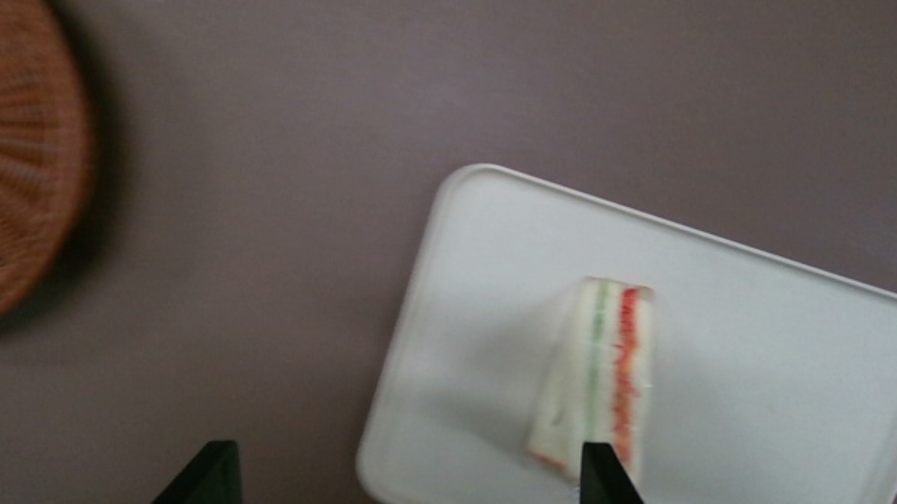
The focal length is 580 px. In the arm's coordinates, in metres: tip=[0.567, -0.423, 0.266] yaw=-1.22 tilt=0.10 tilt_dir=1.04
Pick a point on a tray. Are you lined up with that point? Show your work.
Tray: pixel (792, 396)
Going straight down, the gripper lands at: (463, 301)
Offset right in the image ≈ 0.238 m
Offset up in the image ≈ -0.070 m
Image right, in the arm's axes = (cos(yaw), sin(yaw)) = (cos(-1.22), sin(-1.22)) = (0.344, -0.939)
Image up, in the arm's axes = (-sin(yaw), cos(yaw)) = (0.939, 0.344)
Move = offset right × image right + offset up × image up = 0.238 × (0.344, -0.939) + (-0.070) × (0.939, 0.344) = (0.016, -0.248) m
Goal = tip + move = (0.567, -0.423) + (0.016, -0.248) = (0.583, -0.671) m
Length of the move = √(0.016² + (-0.248)²) = 0.249 m
Lined up (within 0.02 m)? 0.249 ≥ 0.02, so no
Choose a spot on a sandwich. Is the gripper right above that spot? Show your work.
Sandwich: pixel (597, 375)
Going straight down, the gripper lands at: (463, 301)
Offset right in the image ≈ 0.097 m
Offset up in the image ≈ -0.054 m
Image right, in the arm's axes = (cos(yaw), sin(yaw)) = (cos(-1.22), sin(-1.22)) = (0.344, -0.939)
Image up, in the arm's axes = (-sin(yaw), cos(yaw)) = (0.939, 0.344)
Move = offset right × image right + offset up × image up = 0.097 × (0.344, -0.939) + (-0.054) × (0.939, 0.344) = (-0.017, -0.110) m
Goal = tip + move = (0.567, -0.423) + (-0.017, -0.110) = (0.550, -0.533) m
Length of the move = √((-0.017)² + (-0.110)²) = 0.111 m
Lined up (within 0.02 m)? 0.111 ≥ 0.02, so no
